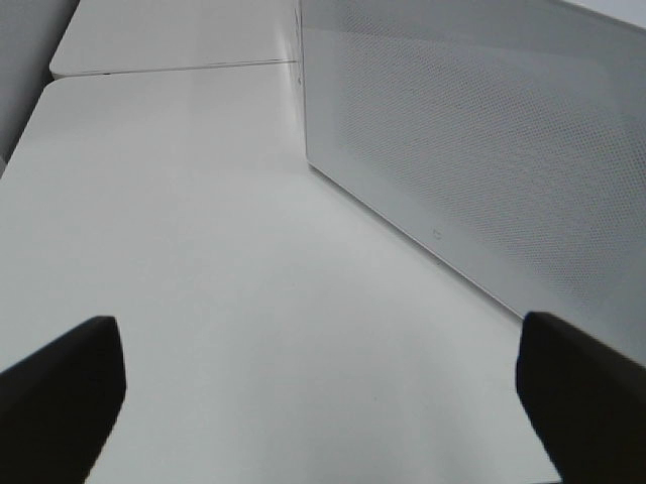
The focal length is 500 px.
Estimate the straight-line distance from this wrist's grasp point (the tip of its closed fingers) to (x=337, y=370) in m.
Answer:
0.277

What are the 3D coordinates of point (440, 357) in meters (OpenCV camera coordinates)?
(0.093, 0.107, 0.389)

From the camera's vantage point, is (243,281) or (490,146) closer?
(490,146)

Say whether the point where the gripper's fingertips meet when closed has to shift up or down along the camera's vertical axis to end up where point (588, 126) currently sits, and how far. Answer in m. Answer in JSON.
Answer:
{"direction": "up", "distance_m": 0.083}

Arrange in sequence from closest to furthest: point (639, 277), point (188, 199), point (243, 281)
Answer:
point (639, 277)
point (243, 281)
point (188, 199)

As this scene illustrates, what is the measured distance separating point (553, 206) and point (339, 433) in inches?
8.32

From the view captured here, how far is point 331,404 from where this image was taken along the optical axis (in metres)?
0.367

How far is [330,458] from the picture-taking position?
0.343 metres

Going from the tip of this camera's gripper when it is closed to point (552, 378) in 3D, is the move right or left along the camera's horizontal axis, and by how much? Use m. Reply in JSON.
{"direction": "right", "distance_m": 0.049}

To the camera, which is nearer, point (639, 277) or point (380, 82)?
point (639, 277)

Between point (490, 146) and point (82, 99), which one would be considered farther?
point (82, 99)

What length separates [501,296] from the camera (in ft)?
1.336

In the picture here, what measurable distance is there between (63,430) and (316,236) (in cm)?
38.3

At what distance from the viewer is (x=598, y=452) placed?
0.092 metres

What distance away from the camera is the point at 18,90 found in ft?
2.059

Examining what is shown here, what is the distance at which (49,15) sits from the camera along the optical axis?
2.423 feet

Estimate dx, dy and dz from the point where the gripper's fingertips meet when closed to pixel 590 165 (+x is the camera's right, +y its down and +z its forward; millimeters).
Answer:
(152, -62, 163)

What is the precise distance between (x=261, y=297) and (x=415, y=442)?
167 mm

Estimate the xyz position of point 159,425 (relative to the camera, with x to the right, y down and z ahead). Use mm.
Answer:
(-116, 148, 363)

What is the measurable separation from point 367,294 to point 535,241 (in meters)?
0.145

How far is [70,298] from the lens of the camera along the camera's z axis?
1.436ft

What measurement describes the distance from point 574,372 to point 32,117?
0.674 metres

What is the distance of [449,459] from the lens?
340 millimetres

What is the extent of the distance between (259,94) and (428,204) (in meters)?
0.310

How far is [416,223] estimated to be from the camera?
17.38 inches

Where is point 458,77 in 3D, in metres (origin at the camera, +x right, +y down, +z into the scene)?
(0.089, -0.092, 0.323)

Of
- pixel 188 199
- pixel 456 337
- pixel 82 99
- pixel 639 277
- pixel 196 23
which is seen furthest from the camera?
pixel 196 23
